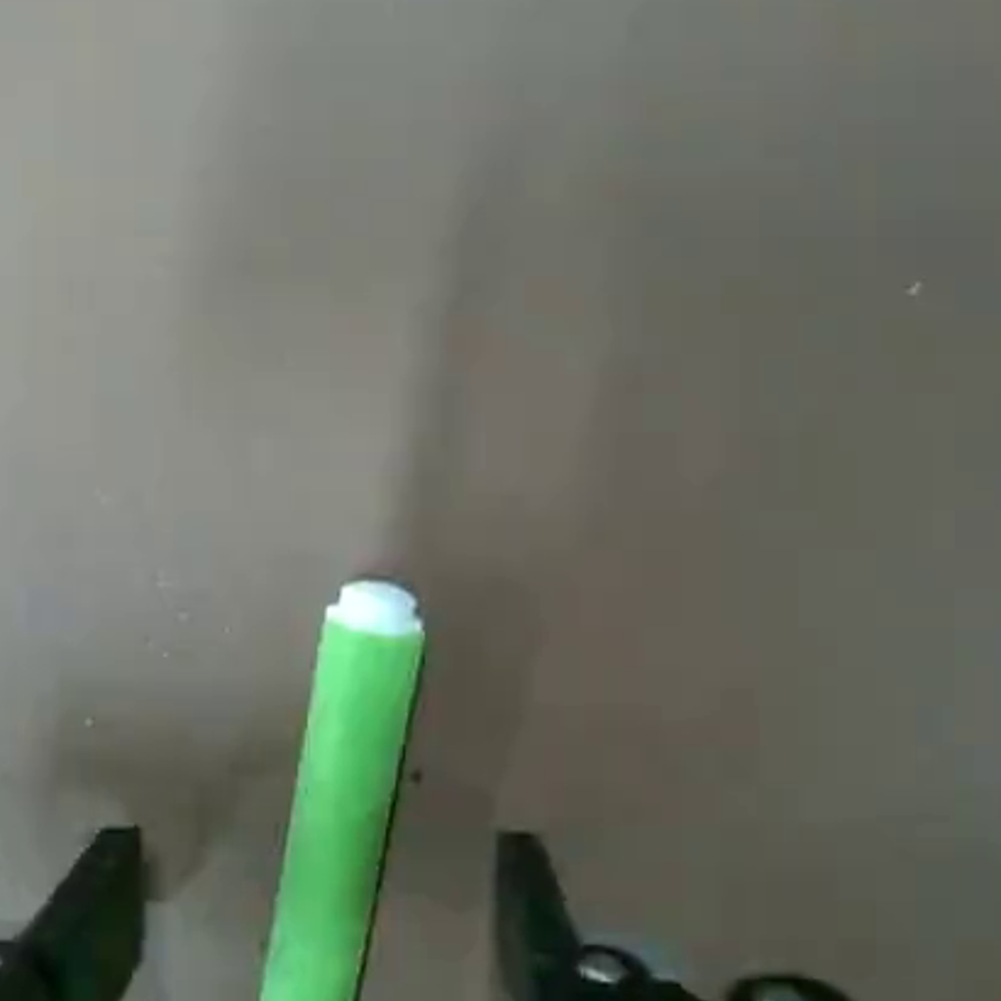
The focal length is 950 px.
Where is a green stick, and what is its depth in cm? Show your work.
Location: (345, 819)
Endpoints: (284, 853), (385, 871)
Apparent span = √((385 − 284)² + (871 − 853)²) = 103 px
Actual span ≈ 1.6 cm
Distance = focal length × actual span / apparent span = 950 × 1.6 / 103 = 14.8 cm
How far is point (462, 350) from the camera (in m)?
0.141
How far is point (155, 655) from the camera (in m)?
0.147
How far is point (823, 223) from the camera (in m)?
0.138
